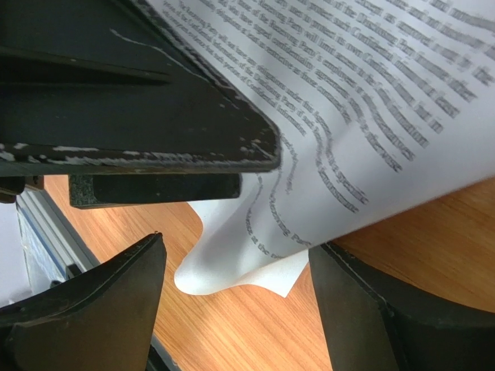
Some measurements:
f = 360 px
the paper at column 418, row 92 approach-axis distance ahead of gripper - 1 centimeter
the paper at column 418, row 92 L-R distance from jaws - right 5 centimeters
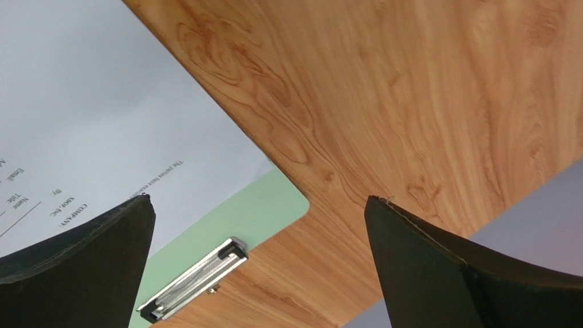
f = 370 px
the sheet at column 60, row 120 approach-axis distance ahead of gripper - 5 centimeters
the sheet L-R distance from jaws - left 10 centimeters
